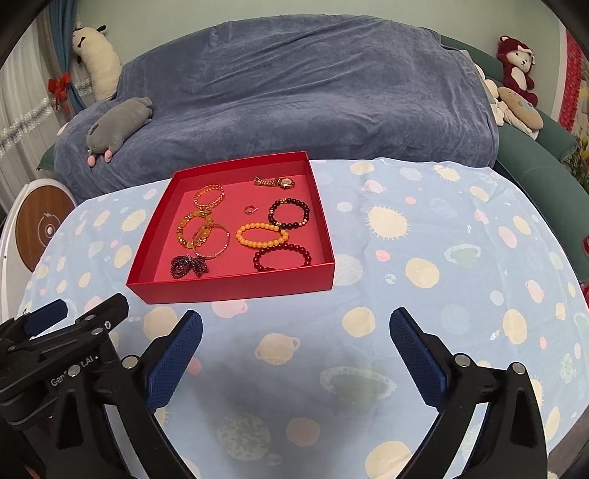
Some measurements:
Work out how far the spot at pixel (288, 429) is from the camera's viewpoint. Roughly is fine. From the lens, the spot at pixel (288, 429) is about 16cm away.
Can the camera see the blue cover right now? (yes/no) Yes.
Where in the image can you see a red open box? (235, 288)
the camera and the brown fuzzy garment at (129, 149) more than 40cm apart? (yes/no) There isn't a brown fuzzy garment in this view.
